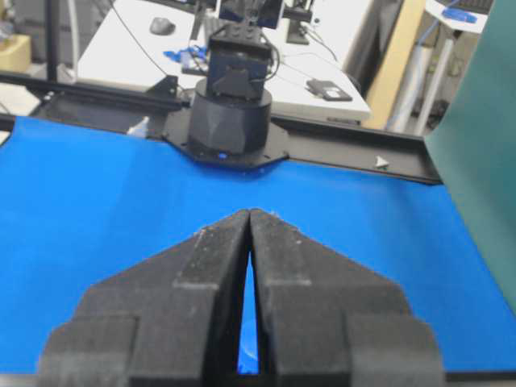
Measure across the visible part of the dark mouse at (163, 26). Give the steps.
Physical size ~ 7.0 cm
Opposite edges: (150, 25), (175, 28)
Apparent size = sqrt((175 - 150)**2 + (28 - 25)**2) = 25 px
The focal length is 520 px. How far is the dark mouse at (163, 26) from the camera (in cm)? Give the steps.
Depth = focal length * physical size / apparent size = 520 * 7.0 / 25 = 145.6 cm
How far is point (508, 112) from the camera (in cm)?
64.7
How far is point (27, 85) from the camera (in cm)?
94.6
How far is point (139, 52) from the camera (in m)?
1.234
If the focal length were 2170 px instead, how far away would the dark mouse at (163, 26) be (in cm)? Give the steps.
Depth = focal length * physical size / apparent size = 2170 * 7.0 / 25 = 607.6 cm
